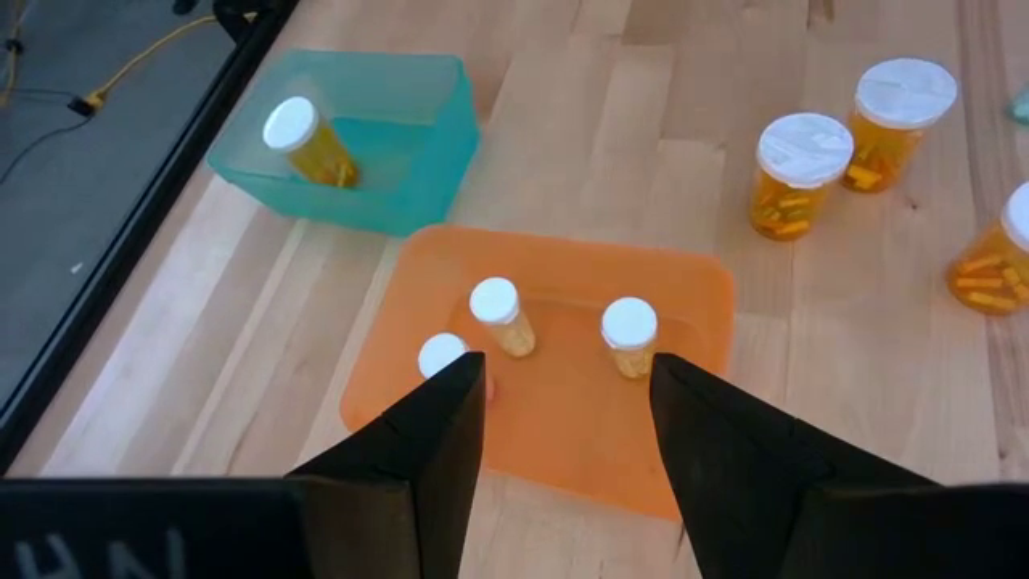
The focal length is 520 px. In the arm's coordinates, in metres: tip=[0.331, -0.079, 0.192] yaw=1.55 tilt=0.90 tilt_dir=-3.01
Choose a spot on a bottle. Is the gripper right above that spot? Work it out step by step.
Bottle: at (806, 143)
Spot straight below the gripper: (610, 520)
Offset right in the image: about 0.123 m
Offset up in the image: about 0.173 m
Image right, in the arm's axes = (cos(yaw), sin(yaw)) = (cos(1.55), sin(1.55)) = (0.021, 1.000)
Image up, in the arm's axes = (-sin(yaw), cos(yaw)) = (-1.000, 0.021)
Move = offset right * image right + offset up * image up = 0.123 * (0.021, 1.000) + 0.173 * (-1.000, 0.021) = (-0.170, 0.127) m
Goal = tip + move = (0.331, -0.079) + (-0.170, 0.127) = (0.161, 0.048) m
Distance to move = sqrt((-0.170)^2 + 0.127^2) = 0.212 m
Lined up (within 0.02 m)? 0.212 >= 0.02, so no
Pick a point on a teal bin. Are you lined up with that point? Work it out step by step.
Teal bin: at (391, 97)
Spot straight below the gripper: (610, 520)
Offset right in the image: about -0.151 m
Offset up in the image: about 0.327 m
Image right, in the arm's axes = (cos(yaw), sin(yaw)) = (cos(1.55), sin(1.55)) = (0.021, 1.000)
Image up, in the arm's axes = (-sin(yaw), cos(yaw)) = (-1.000, 0.021)
Move = offset right * image right + offset up * image up = -0.151 * (0.021, 1.000) + 0.327 * (-1.000, 0.021) = (-0.330, -0.144) m
Goal = tip + move = (0.331, -0.079) + (-0.330, -0.144) = (0.001, -0.223) m
Distance to move = sqrt((-0.330)^2 + (-0.144)^2) = 0.360 m
Lined up (within 0.02 m)? 0.360 >= 0.02, so no
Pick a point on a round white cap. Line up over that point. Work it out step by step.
Round white cap: at (631, 316)
Spot straight below the gripper: (610, 520)
Offset right in the image: about 0.020 m
Offset up in the image: about 0.084 m
Image right, in the arm's axes = (cos(yaw), sin(yaw)) = (cos(1.55), sin(1.55)) = (0.021, 1.000)
Image up, in the arm's axes = (-sin(yaw), cos(yaw)) = (-1.000, 0.021)
Move = offset right * image right + offset up * image up = 0.020 * (0.021, 1.000) + 0.084 * (-1.000, 0.021) = (-0.084, 0.022) m
Goal = tip + move = (0.331, -0.079) + (-0.084, 0.022) = (0.247, -0.057) m
Distance to move = sqrt((-0.084)^2 + 0.022^2) = 0.087 m
Already lined up (within 0.02 m)? 0.087 >= 0.02, so no
